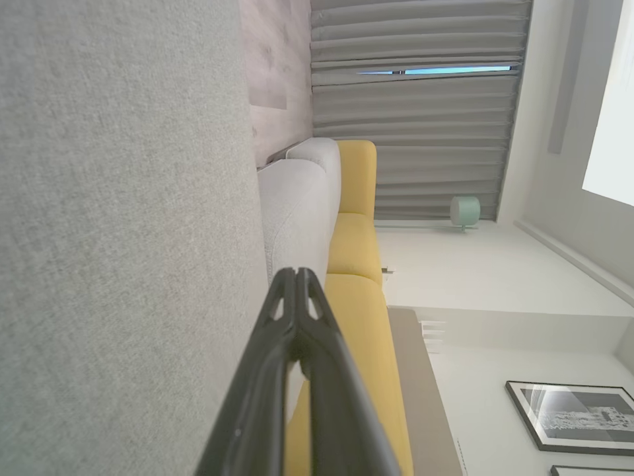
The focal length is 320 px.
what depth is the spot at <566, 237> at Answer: About 2878 mm from the camera.
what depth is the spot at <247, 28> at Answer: About 1402 mm from the camera.
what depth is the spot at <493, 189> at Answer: About 3533 mm from the camera.
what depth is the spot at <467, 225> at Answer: About 3161 mm from the camera.
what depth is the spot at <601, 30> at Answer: About 2535 mm from the camera.
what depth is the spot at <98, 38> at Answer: About 133 mm from the camera.
